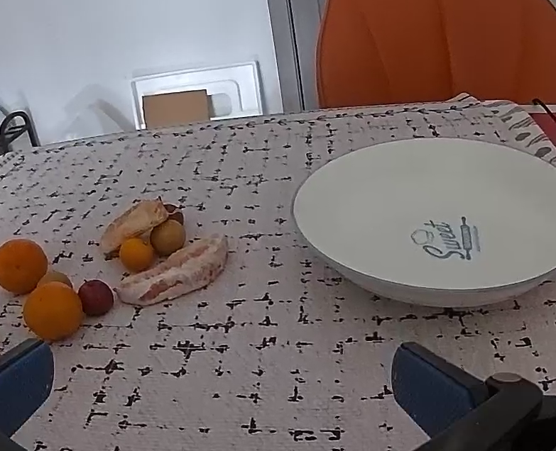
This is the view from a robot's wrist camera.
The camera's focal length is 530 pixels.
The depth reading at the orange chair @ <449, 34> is 837 millimetres.
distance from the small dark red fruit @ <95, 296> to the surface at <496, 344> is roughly 250 millimetres
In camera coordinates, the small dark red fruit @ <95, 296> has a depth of 333 millimetres.
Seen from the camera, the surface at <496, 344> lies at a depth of 273 millimetres.
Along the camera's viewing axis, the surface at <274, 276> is 352 millimetres out.
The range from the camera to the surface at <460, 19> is 827 millimetres.
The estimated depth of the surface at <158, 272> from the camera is 348 millimetres.
